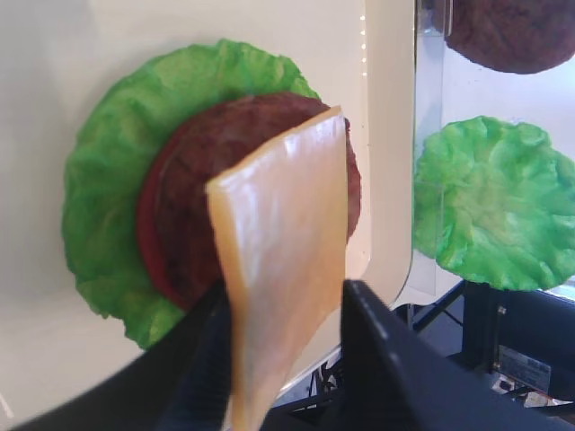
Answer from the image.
State whether the patty at pixel (x=218, y=136) appears left or right of the gripper.
left

How far apart are the fingertips and the cheese?
about 1.1 in

Suppose you drive the end effector forward by 2.5 in. Would you still come up short of the patty at pixel (x=218, y=136)? Yes or no?
no

In the image, to point at the patty at pixel (x=218, y=136), up or down for the end effector?
up

